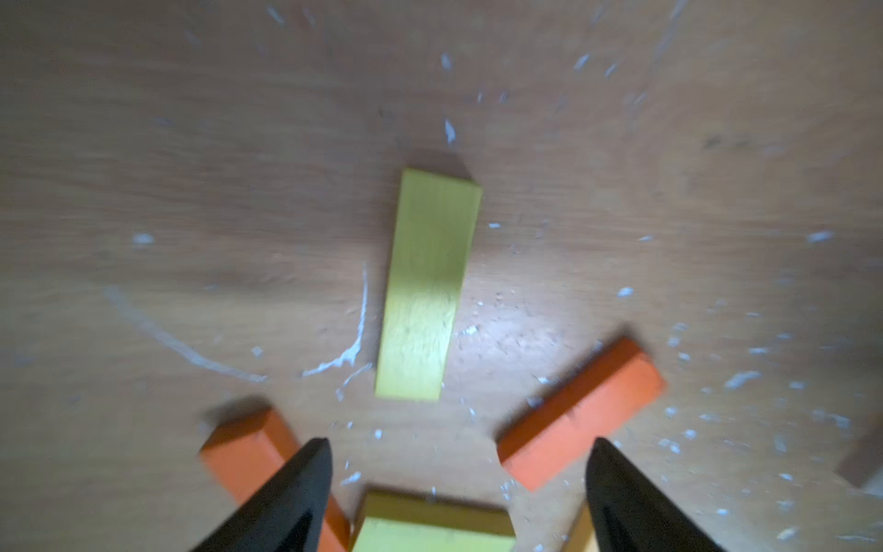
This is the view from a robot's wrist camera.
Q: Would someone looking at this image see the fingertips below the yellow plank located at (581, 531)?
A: no
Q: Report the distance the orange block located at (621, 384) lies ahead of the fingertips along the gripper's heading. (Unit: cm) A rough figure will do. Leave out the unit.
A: 5
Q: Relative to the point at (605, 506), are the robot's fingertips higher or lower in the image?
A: higher
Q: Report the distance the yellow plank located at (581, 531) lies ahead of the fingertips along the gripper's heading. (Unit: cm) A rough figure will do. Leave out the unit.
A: 5
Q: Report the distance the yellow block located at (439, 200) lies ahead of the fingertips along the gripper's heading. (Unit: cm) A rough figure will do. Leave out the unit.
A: 5
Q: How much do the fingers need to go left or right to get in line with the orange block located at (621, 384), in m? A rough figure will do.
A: 0.08 to the right
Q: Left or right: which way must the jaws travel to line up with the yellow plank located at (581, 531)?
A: right
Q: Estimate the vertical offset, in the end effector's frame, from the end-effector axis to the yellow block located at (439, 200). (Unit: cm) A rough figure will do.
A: 6 up
